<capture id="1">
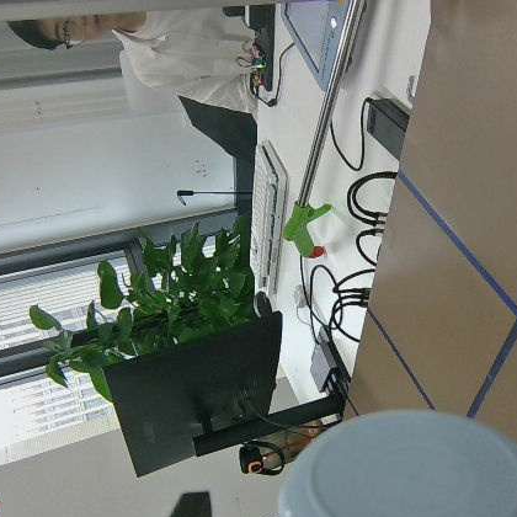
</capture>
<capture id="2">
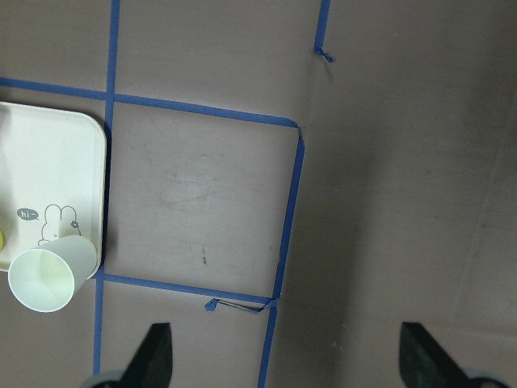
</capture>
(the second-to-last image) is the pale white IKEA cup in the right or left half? right
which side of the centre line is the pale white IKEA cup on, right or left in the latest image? left
